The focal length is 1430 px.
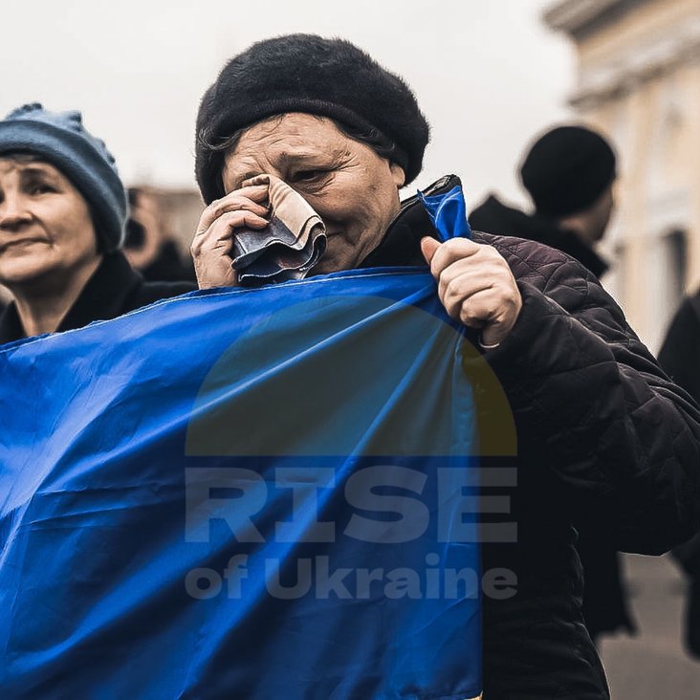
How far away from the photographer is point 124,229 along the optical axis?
342 centimetres

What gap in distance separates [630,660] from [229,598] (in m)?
6.30

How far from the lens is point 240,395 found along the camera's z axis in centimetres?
198

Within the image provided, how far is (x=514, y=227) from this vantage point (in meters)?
4.09

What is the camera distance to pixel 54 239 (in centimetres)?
314

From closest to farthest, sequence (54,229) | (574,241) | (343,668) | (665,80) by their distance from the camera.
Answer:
(343,668) < (54,229) < (574,241) < (665,80)

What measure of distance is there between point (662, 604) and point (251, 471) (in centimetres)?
917

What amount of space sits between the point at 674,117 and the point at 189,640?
28943 mm

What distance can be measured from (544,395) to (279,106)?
62 cm

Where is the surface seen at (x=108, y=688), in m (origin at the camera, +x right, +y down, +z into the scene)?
(-0.33, 0.46, 1.93)

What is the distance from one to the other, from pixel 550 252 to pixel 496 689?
64 centimetres

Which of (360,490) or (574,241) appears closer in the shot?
(360,490)

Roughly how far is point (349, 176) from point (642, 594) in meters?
9.71

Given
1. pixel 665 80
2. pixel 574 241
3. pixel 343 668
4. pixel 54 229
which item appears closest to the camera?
pixel 343 668

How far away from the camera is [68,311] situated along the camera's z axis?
318 centimetres

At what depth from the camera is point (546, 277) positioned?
6.91 ft

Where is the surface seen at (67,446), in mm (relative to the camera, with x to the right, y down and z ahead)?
(-405, 138, 2053)

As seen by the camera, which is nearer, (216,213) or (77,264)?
(216,213)

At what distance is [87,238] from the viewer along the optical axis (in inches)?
128

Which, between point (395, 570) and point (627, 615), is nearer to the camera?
point (395, 570)

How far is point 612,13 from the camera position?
32812 millimetres

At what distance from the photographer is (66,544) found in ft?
6.49

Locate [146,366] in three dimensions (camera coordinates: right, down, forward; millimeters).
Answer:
(-290, 24, 2043)
